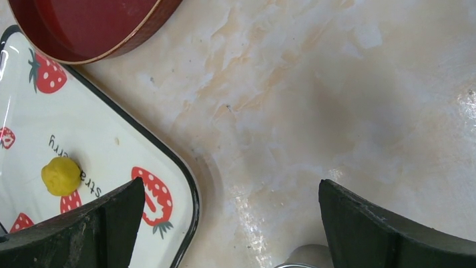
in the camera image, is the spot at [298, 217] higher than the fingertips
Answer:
No.
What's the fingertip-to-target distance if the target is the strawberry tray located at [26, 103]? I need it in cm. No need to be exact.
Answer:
My estimate: 35 cm.
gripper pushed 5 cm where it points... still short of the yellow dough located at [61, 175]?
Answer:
Yes
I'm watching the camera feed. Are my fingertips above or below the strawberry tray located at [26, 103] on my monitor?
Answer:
In the frame, the fingertips are below the strawberry tray located at [26, 103].
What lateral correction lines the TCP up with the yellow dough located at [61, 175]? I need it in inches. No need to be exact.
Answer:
That's 7 in to the left.
